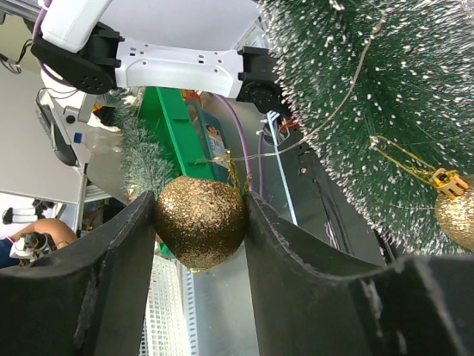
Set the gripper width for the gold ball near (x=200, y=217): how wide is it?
3.6 centimetres

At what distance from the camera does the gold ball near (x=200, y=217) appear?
12.7 centimetres

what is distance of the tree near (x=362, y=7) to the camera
14.3 centimetres

